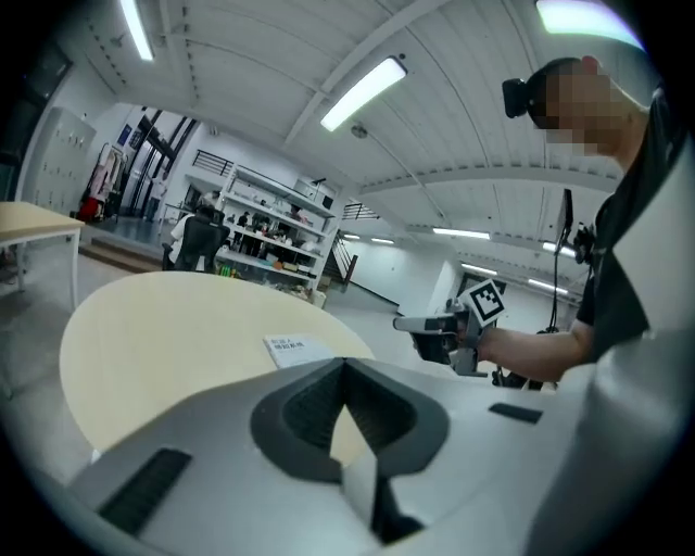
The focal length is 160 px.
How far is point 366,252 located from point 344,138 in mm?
4713

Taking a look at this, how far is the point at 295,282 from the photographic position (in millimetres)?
3243

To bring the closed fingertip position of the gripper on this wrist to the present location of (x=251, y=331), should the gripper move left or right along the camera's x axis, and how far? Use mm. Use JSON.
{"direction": "left", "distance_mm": 304}

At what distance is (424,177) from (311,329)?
9.187 feet

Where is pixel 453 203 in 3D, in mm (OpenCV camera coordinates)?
(2076, -1451, 2693)

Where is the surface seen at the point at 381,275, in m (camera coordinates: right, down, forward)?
(1.325, -0.113, 6.037)

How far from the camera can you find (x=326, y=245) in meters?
3.271

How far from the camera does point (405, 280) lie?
540.3 cm

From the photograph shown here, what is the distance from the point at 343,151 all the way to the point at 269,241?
200.4cm

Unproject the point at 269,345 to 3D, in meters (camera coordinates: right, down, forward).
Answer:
(-0.215, 0.191, 0.420)

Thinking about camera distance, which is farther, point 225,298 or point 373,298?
point 373,298

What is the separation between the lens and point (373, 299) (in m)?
5.881

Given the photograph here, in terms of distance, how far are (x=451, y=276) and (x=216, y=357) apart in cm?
612.0

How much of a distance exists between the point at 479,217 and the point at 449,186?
1085mm

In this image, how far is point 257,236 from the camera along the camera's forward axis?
90.81 inches

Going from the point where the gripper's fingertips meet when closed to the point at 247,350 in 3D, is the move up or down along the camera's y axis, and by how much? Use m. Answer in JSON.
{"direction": "down", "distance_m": 0.133}

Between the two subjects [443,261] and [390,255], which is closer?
[443,261]

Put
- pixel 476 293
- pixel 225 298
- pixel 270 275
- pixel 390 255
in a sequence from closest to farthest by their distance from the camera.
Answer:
pixel 476 293
pixel 225 298
pixel 270 275
pixel 390 255

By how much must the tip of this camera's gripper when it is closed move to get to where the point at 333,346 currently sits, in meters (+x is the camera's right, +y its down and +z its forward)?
(-0.052, 0.195, 0.455)

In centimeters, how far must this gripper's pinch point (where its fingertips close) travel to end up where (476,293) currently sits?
24.1

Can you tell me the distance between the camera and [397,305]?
5.484 meters

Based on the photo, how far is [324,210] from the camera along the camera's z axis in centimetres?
278.5

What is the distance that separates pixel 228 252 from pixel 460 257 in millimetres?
6284

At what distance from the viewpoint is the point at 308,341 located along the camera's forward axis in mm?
539

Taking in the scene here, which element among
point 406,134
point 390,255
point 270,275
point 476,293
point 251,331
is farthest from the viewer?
point 390,255

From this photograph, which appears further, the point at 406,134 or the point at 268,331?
the point at 406,134

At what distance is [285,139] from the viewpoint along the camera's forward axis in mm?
2411
